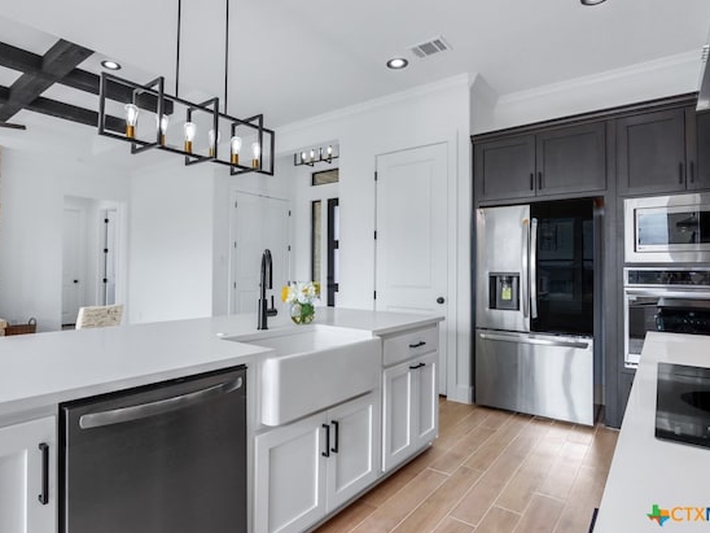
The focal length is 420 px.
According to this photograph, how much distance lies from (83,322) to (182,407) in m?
3.37

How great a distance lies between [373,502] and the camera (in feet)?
6.92

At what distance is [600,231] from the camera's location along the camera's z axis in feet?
11.0

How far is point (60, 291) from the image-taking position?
19.8 feet

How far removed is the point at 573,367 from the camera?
3.25m

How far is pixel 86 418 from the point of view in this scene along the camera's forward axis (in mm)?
1102

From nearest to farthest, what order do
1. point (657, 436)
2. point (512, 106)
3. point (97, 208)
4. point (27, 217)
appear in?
point (657, 436) → point (512, 106) → point (27, 217) → point (97, 208)

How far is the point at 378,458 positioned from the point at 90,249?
313 inches

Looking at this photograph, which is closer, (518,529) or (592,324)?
(518,529)

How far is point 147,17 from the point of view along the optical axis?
9.29 feet

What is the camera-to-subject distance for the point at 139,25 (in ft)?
9.60

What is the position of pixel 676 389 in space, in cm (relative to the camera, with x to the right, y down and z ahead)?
(90, 34, 120)

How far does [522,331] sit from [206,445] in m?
2.76

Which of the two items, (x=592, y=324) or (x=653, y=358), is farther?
(x=592, y=324)

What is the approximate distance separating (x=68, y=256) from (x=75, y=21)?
6.18 metres

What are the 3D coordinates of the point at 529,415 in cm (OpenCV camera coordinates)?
(141, 121, 345)

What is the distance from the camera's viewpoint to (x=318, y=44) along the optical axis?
3.24 m

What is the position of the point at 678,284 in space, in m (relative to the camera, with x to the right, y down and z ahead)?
(2.18, 0.12, 2.90)

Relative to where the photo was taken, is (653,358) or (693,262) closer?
(653,358)

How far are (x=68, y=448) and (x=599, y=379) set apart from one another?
12.1 feet

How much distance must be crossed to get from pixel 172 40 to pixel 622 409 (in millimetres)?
4322

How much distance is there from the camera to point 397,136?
4231 mm

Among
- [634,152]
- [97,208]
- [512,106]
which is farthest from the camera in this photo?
[97,208]
